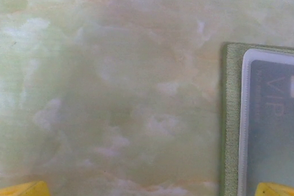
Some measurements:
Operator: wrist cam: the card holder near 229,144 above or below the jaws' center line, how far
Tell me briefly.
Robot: Offset is 0.4 cm up.
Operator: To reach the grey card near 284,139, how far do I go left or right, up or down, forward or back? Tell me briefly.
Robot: Estimate: 6.9 cm right, 0.4 cm up and 2.5 cm forward.
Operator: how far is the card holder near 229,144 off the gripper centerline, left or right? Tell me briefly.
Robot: 3.8 cm right, approximately.
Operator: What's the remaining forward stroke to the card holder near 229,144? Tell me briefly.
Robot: It's 1.9 cm.
